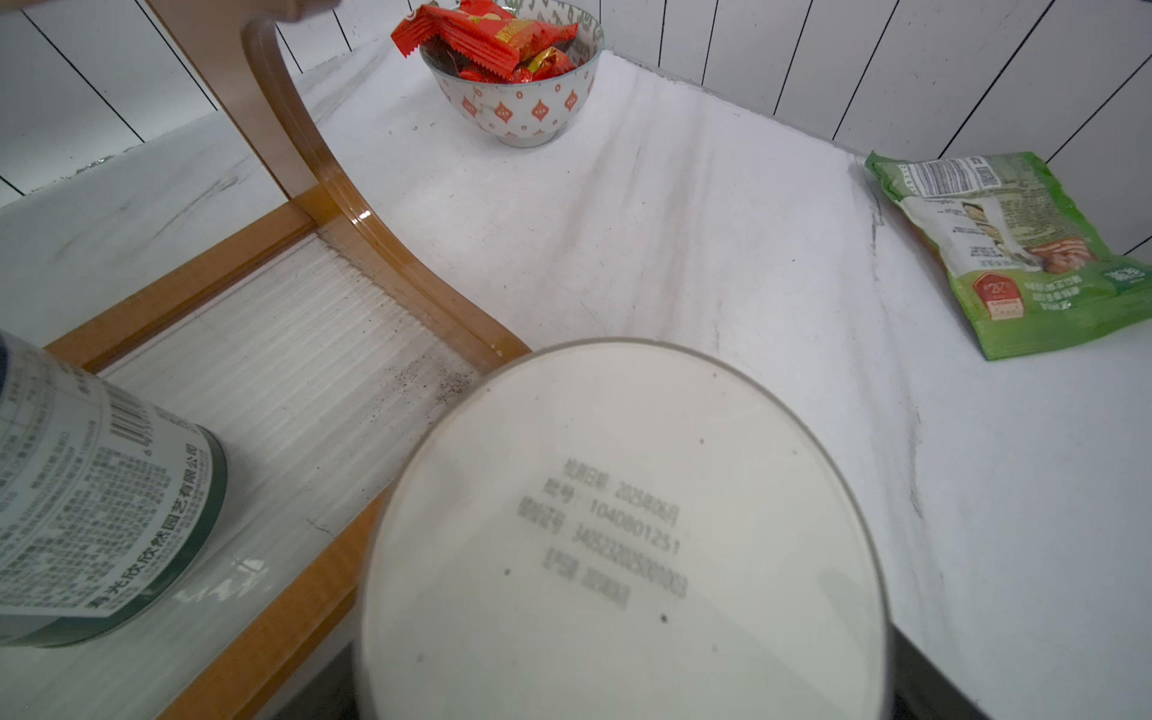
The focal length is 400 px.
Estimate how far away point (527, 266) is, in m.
0.23
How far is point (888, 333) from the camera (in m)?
0.21
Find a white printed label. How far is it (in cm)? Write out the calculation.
Pixel: (954, 176)
Endpoints: (905, 182), (994, 172)
Size in pixels = √((994 − 905)² + (182 − 172)²) = 90 px
Actual size ≈ 5.6 cm
Distance from the camera = focal length × actual size / size in pixels = 400 × 5.6 / 90 = 24.9 cm
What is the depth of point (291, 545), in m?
0.15
